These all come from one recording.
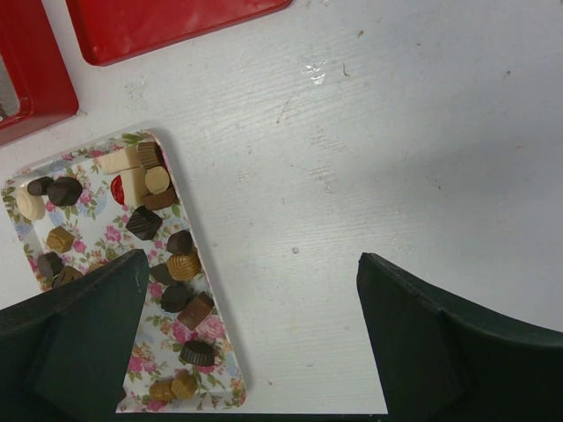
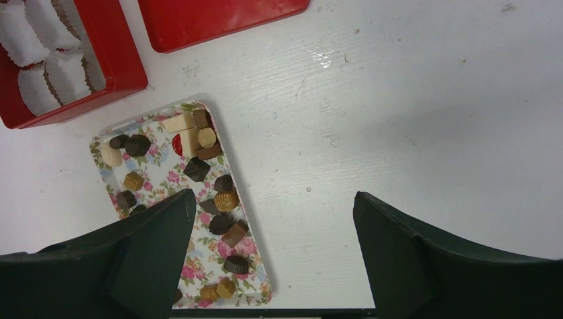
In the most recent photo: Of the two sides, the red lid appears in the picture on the left.
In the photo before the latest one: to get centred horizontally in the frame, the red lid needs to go right.
